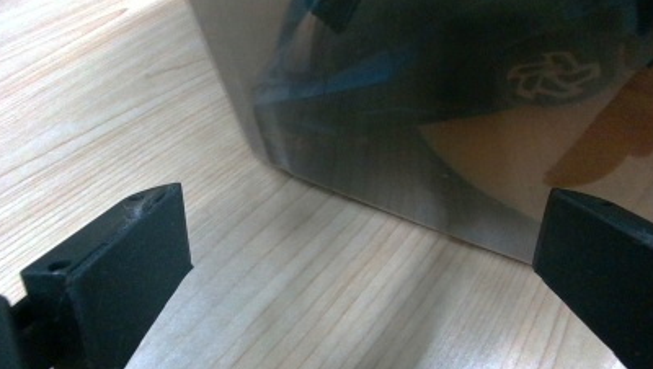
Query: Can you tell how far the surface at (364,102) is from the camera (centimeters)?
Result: roughly 10.7 cm
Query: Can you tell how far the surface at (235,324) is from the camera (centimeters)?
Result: roughly 12.7 cm
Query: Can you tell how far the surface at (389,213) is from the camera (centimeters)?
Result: roughly 15.1 cm
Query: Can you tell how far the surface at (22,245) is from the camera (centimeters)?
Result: roughly 13.8 cm
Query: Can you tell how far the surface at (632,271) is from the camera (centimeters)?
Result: roughly 6.5 cm
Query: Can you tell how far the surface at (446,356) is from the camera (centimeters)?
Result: roughly 12.4 cm
